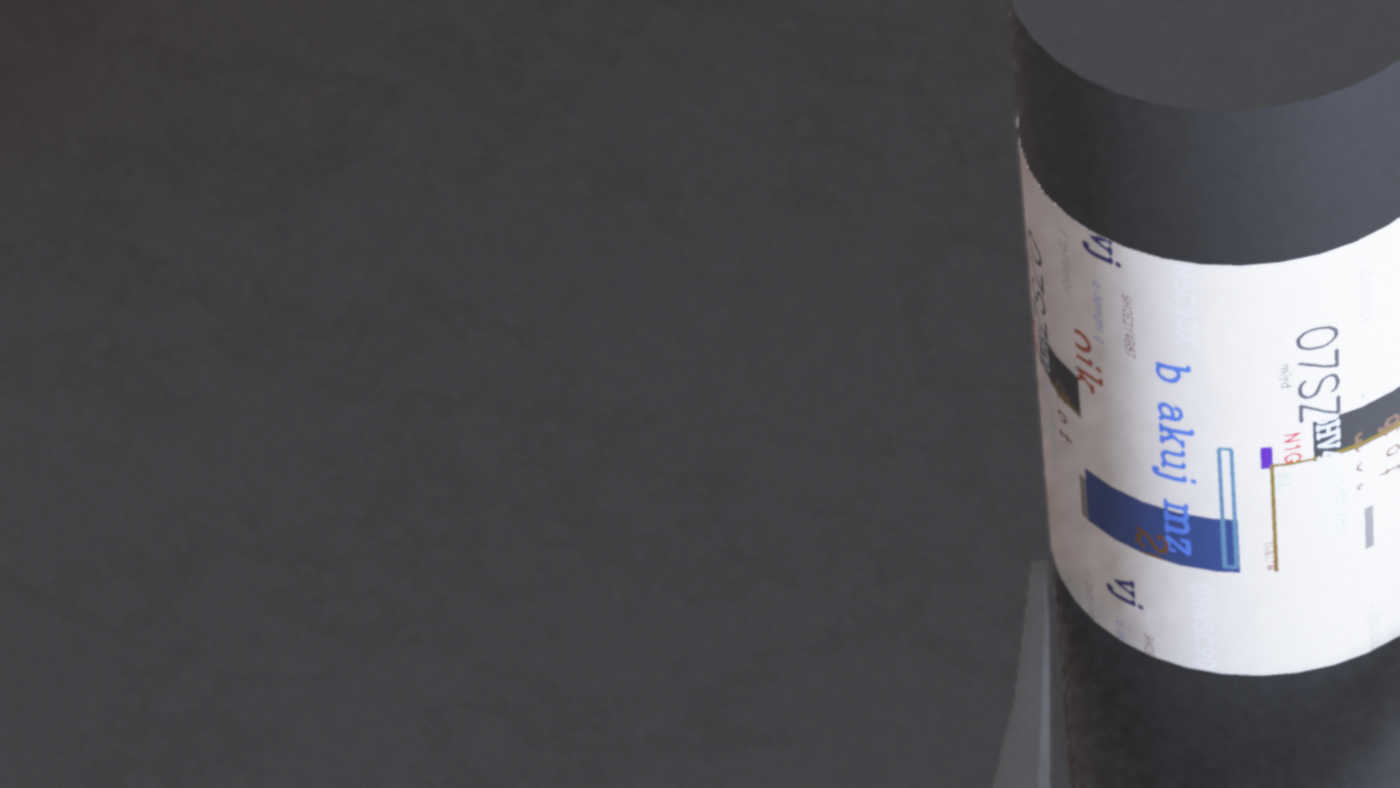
Looking at point column 1257, row 547 and point column 1055, row 685, the one further back is point column 1055, row 685.
From where the picture was taken, point column 1301, row 421 is about 1.20 m away.
Measured from the camera, point column 761, row 218 sits behind point column 1155, row 652 by 1.63 m.
Taking depth into account, point column 1055, row 685 and point column 761, row 218 are 0.34 m apart.
As far as I can tell, point column 1397, row 36 is 1.15 m from the camera.
Point column 742, row 59 has a depth from the camera of 2.99 m.
The distance separating point column 1397, row 36 and point column 1301, row 421 is roughly 0.09 m.
